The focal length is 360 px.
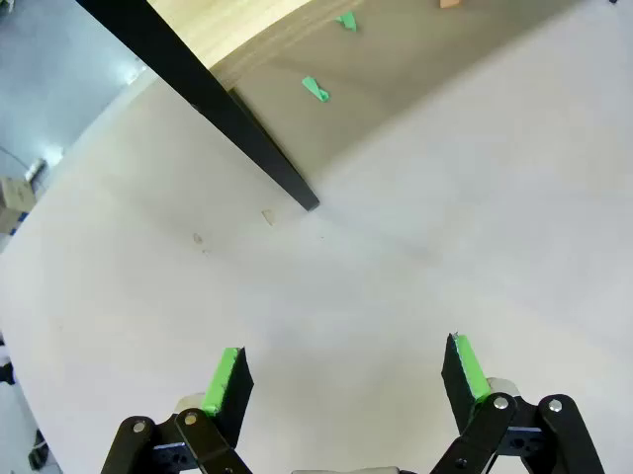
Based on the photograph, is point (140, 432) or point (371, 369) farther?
point (371, 369)

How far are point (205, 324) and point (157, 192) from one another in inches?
4.76

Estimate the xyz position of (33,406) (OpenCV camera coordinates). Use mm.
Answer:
(-335, 194, 292)

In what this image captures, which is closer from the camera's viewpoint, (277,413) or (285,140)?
(277,413)

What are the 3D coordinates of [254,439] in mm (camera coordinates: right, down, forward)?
(-48, 151, 243)

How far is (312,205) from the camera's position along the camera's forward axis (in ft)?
0.819

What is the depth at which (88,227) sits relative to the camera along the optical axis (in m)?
0.299

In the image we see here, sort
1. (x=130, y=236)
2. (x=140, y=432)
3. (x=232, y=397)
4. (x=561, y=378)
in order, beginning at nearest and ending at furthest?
(x=140, y=432), (x=232, y=397), (x=561, y=378), (x=130, y=236)

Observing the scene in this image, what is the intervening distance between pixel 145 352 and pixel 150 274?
0.067 meters

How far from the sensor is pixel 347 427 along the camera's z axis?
0.232 metres

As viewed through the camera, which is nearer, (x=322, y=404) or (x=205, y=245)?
(x=322, y=404)

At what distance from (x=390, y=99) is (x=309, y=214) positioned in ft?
0.362

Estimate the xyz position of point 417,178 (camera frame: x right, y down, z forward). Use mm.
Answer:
(72, -46, 247)

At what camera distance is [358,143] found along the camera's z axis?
0.258 m

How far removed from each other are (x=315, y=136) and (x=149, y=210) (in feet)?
0.504

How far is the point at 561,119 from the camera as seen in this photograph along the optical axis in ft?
0.753

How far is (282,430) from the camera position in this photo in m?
0.240

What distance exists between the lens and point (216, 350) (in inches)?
10.15

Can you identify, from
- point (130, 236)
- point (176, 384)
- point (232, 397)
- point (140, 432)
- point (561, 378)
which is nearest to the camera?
point (140, 432)

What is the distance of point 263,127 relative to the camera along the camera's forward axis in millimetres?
275

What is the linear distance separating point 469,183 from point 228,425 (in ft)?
0.714

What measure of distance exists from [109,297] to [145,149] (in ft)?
0.457

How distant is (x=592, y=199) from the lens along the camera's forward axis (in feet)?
0.714
